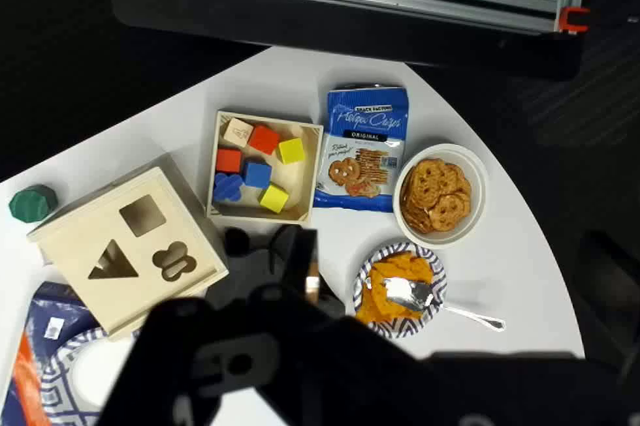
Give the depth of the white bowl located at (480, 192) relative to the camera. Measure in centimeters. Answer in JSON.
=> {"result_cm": 71.6}
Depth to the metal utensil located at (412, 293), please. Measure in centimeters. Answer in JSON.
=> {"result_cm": 74.2}
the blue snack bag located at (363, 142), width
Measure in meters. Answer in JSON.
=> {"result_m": 0.119}
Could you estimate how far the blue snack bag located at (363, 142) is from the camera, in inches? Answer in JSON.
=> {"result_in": 26.5}
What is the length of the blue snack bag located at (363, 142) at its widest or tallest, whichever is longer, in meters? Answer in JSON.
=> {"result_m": 0.173}
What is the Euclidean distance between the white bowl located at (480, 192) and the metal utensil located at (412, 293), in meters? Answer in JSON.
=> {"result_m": 0.187}
